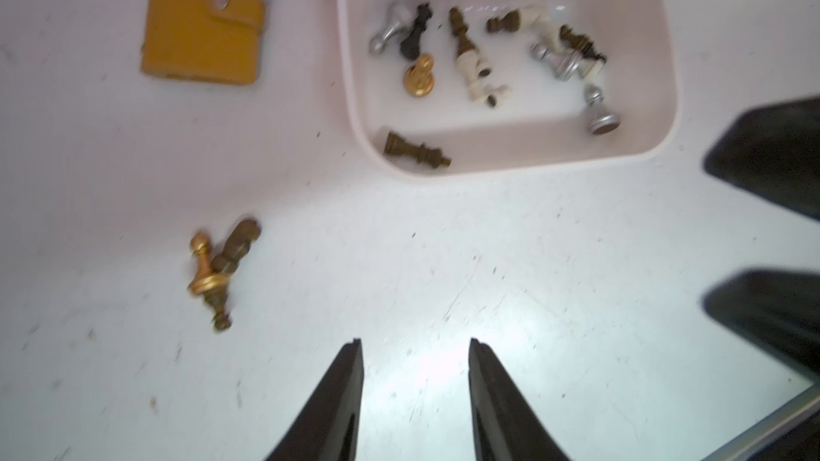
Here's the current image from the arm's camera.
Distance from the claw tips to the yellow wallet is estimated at 10.6 in.
